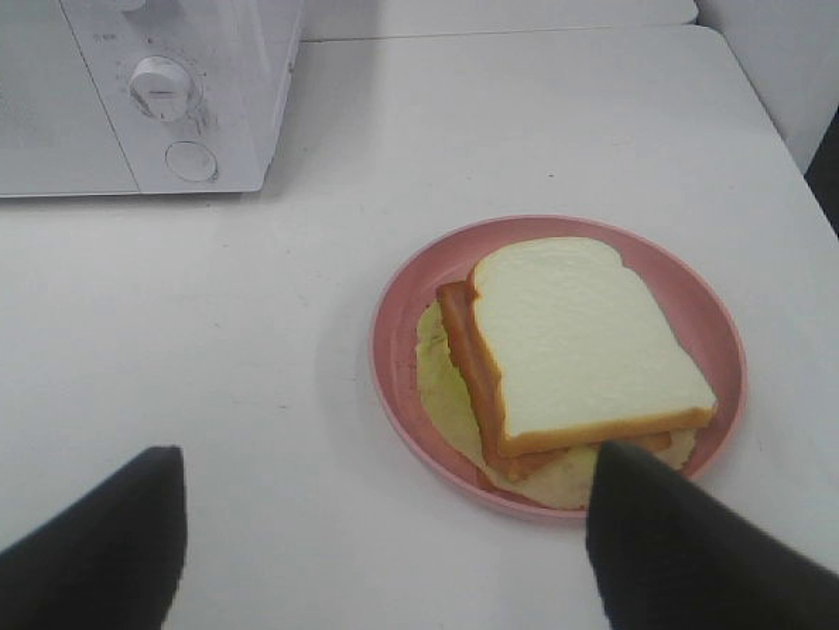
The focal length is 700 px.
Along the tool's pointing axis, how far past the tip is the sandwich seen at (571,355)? 23.0 centimetres.
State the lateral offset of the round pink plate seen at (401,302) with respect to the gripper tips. Right 1.6 centimetres.
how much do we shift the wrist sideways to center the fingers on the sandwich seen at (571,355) Right 10.0 centimetres.
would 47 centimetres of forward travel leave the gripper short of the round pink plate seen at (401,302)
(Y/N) N.
